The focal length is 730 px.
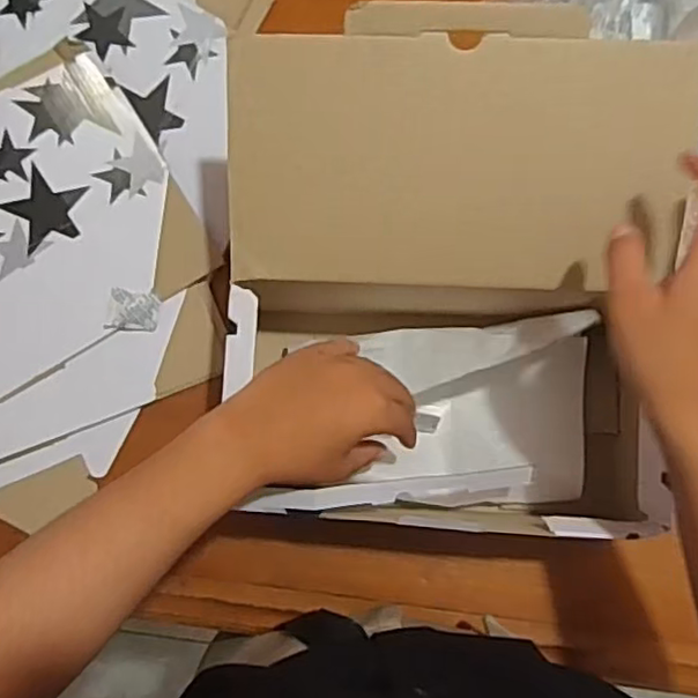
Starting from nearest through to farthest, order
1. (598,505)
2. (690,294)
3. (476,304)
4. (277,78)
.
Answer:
(690,294)
(277,78)
(476,304)
(598,505)

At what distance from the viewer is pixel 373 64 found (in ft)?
1.443

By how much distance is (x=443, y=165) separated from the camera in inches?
18.20

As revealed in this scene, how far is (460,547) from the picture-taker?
0.542 metres

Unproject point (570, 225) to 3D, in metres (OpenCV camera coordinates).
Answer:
(0.136, -0.076, 0.459)

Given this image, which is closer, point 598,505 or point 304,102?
point 304,102

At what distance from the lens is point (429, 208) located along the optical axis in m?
0.472

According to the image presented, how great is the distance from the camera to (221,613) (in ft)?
1.789

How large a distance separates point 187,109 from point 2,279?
7.60 inches

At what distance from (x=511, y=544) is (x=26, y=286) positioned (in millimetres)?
411

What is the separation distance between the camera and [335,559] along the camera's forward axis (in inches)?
21.64

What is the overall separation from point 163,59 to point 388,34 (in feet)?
0.732

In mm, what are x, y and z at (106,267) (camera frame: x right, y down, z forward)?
(-183, -61, 548)

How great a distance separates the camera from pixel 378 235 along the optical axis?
477mm

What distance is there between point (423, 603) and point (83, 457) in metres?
0.283

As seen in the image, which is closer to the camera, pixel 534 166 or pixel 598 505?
pixel 534 166

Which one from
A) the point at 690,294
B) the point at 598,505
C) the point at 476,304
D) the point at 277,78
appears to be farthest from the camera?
the point at 598,505

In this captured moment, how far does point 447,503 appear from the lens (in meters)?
0.527

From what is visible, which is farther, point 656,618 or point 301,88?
point 656,618

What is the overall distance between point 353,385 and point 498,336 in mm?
143

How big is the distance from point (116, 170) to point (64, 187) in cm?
4.0

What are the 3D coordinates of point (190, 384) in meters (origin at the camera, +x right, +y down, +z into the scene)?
(-0.124, 0.028, 0.567)

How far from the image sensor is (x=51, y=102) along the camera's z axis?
53.7 cm
